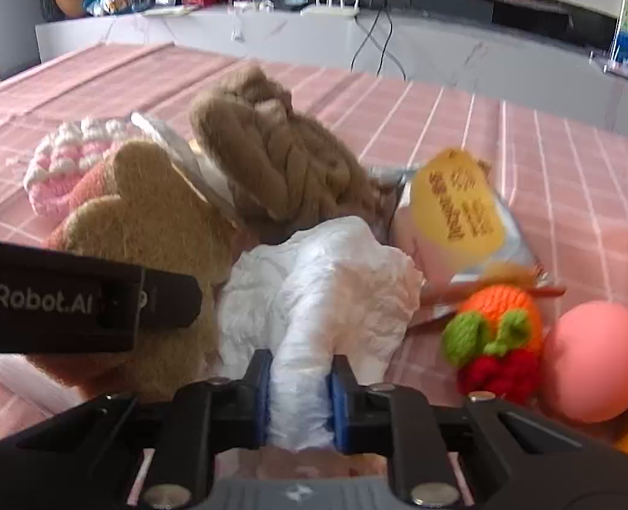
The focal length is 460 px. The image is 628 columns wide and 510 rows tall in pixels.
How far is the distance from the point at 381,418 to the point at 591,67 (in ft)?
5.147

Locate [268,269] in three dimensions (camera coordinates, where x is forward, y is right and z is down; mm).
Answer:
(174, -17, 5)

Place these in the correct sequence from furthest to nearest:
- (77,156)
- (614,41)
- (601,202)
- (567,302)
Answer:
1. (614,41)
2. (601,202)
3. (77,156)
4. (567,302)

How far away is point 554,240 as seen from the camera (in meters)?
0.279

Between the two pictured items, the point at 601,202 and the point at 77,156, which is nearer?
the point at 77,156

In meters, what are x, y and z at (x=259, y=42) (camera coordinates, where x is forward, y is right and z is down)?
(1.561, -0.201, -0.789)

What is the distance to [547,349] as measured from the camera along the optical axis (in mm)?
169

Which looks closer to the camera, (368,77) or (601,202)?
(601,202)

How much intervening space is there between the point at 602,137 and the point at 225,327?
1.570 feet

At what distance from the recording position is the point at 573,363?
0.510 feet

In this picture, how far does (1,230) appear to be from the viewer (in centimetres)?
27.8

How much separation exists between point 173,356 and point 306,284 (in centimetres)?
5.3

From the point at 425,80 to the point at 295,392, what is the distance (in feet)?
4.889

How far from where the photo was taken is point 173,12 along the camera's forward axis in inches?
63.24

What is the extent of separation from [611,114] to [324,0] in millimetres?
1122

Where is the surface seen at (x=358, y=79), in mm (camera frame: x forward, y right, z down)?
(524, 54, -213)

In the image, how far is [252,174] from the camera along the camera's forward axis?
0.652 feet

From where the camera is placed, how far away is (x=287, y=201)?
209 mm

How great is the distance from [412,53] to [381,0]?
1.034 ft

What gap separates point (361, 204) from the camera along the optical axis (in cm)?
24.1

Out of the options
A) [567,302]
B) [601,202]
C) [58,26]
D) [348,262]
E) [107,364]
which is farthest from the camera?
[58,26]

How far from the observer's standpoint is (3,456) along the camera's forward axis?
59mm

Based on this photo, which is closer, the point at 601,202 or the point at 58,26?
the point at 601,202
